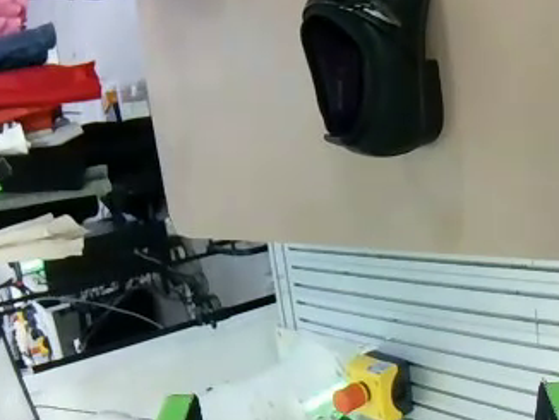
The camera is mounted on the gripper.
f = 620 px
Depth estimate for the spot at x=19, y=203, please. (in cm) Reply in plain English.
Answer:
I'd say 183.6 cm.
70 cm — is the spot at x=2, y=366 closer than that to the camera? True or false?
Answer:
False.
How distant is the spot at x=408, y=400 from the spot at x=295, y=321? (in cm) Reply in plain English.
Answer:
27.3 cm
Estimate the real-world distance between the spot at x=151, y=50 and the spot at x=19, y=203. (in cm) Reply in plain English.
Answer:
107.4 cm or so.
How distant is the spot at x=460, y=261 from the spot at x=2, y=366? (in cm) Reply in plain English.
Answer:
About 80.9 cm, straight-line.
Need depth of the spot at x=408, y=400 from the camera. (in cm) Reply in plain English.
Answer:
I'd estimate 82.8 cm.
Of the two, the spot at x=280, y=220 and the spot at x=151, y=50, which is closest to the camera? Reply in plain English.
Answer:
That would be the spot at x=280, y=220.
